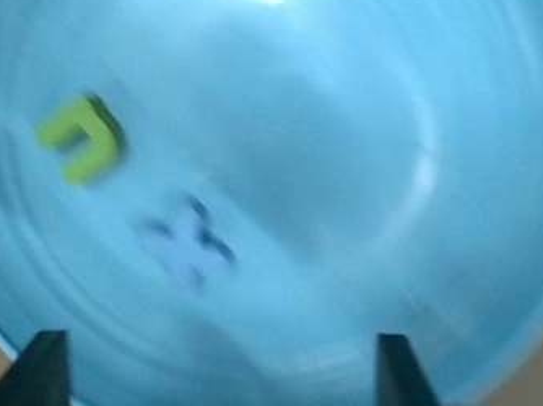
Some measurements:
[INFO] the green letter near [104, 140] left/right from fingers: 3.9 cm left.
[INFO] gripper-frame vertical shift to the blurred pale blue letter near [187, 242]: 2.5 cm up.
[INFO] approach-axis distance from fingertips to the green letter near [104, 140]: 3.9 cm.
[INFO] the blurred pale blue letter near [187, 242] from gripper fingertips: 5.1 cm.
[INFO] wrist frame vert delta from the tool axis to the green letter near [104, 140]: 5.9 cm up.
